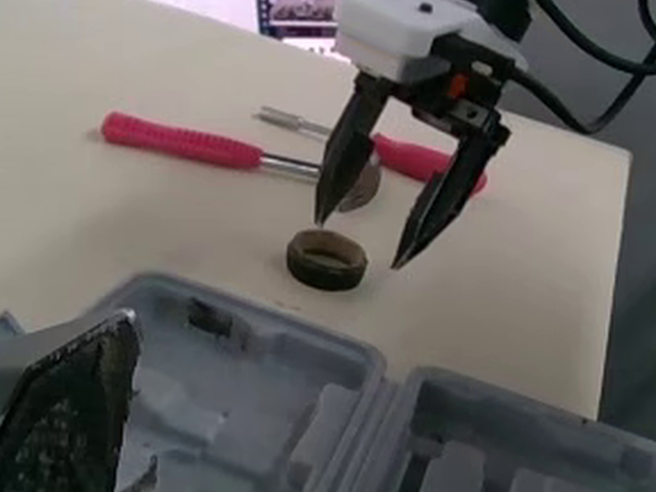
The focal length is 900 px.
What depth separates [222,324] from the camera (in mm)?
384

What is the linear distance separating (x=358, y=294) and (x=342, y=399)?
0.11 m

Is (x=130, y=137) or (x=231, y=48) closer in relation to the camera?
(x=130, y=137)

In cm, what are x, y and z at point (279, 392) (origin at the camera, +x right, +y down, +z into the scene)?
(-1.8, 5.8, 35.2)

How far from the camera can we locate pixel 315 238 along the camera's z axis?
0.47 m

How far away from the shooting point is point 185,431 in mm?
317

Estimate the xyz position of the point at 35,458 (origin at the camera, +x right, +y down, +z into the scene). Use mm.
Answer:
(-24, 17, 73)

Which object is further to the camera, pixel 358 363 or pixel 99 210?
pixel 99 210

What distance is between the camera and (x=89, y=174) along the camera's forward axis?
50.5 cm

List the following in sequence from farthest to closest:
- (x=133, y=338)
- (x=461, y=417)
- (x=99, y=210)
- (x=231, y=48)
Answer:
(x=231, y=48)
(x=99, y=210)
(x=461, y=417)
(x=133, y=338)

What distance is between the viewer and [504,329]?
0.45 meters

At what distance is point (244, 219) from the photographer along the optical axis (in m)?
0.49

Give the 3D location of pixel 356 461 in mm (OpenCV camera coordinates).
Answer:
(10, 74, 308)

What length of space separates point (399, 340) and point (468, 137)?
0.10 meters

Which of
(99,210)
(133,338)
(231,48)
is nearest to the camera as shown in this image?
(133,338)

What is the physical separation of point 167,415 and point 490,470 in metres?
0.12

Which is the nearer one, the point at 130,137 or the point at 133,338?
the point at 133,338

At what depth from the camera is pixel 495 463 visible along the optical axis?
338 millimetres

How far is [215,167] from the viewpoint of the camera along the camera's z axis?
1.799ft

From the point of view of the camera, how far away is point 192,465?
0.30m

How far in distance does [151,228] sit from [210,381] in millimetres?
136

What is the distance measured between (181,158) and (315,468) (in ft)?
0.95

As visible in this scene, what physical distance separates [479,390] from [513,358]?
0.217 feet
